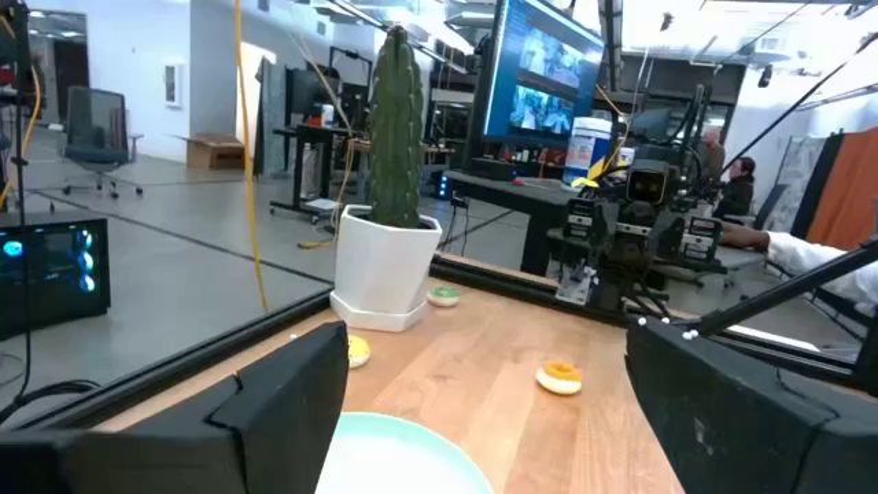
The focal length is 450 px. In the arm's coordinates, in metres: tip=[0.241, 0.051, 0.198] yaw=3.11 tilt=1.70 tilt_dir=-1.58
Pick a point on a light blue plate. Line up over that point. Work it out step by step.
Light blue plate: pixel (364, 426)
Where the gripper would land: below the picture
Offset right in the picture: about -0.046 m
Offset up in the picture: about 0.223 m
Picture right, in the arm's axes = (cos(yaw), sin(yaw)) = (cos(3.11), sin(3.11)) = (-1.000, 0.032)
Picture up, in the arm's axes = (-sin(yaw), cos(yaw)) = (-0.032, -1.000)
Move = offset right * picture right + offset up * picture up = -0.046 * (-1.000, 0.032) + 0.223 * (-0.032, -1.000) = (0.039, -0.224) m
New position = tip + move = (0.241, 0.051) + (0.039, -0.224) = (0.280, -0.173) m
Length of the move = sqrt(0.039^2 + (-0.224)^2) = 0.227 m
Already lined up (within 0.02 m)? 0.227 >= 0.02, so no
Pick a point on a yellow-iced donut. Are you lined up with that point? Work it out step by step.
Yellow-iced donut: pixel (559, 378)
Where the gripper would land: below the picture
Offset right in the picture: about 0.148 m
Offset up in the picture: about 0.350 m
Picture right, in the arm's axes = (cos(yaw), sin(yaw)) = (cos(3.11), sin(3.11)) = (-1.000, 0.032)
Picture up, in the arm's axes = (-sin(yaw), cos(yaw)) = (-0.032, -1.000)
Move = offset right * picture right + offset up * picture up = 0.148 * (-1.000, 0.032) + 0.350 * (-0.032, -1.000) = (-0.159, -0.345) m
New position = tip + move = (0.241, 0.051) + (-0.159, -0.345) = (0.082, -0.294) m
Length of the move = sqrt((-0.159)^2 + (-0.345)^2) = 0.380 m
Lined up (within 0.02 m)? 0.380 >= 0.02, so no
